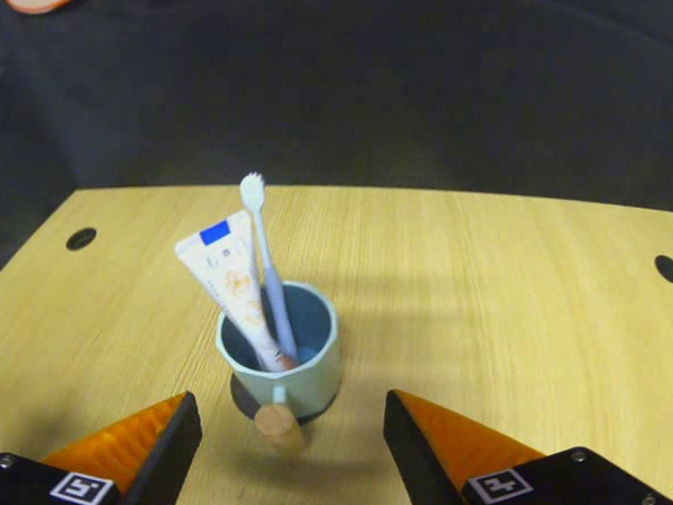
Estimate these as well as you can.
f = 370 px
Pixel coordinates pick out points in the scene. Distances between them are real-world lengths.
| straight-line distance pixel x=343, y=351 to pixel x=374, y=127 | 26.1 centimetres |
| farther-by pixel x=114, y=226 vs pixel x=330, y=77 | 9.1 centimetres |
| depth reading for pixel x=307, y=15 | 28.4 centimetres |
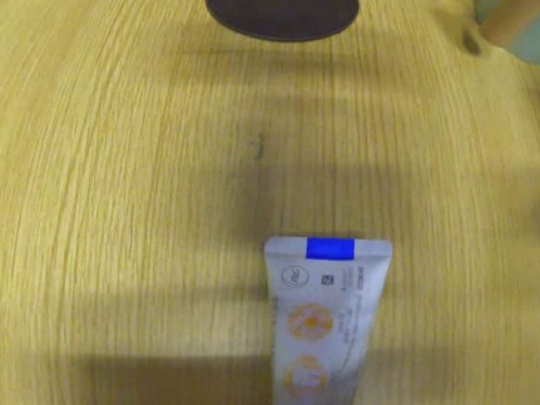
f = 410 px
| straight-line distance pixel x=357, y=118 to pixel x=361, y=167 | 2.9 centimetres |
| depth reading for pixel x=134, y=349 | 14.2 centimetres |
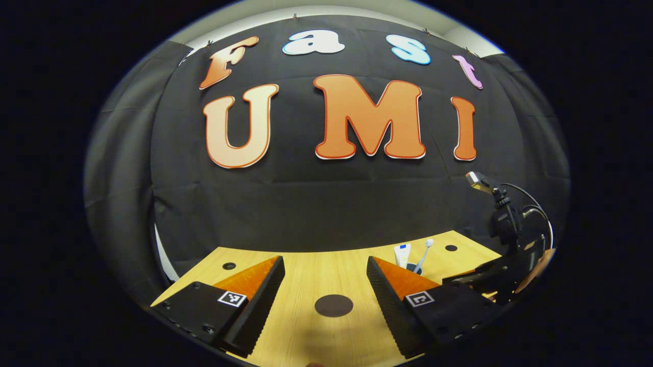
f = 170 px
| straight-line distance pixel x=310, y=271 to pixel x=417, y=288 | 55.9 centimetres |
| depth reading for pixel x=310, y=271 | 53.4 centimetres |
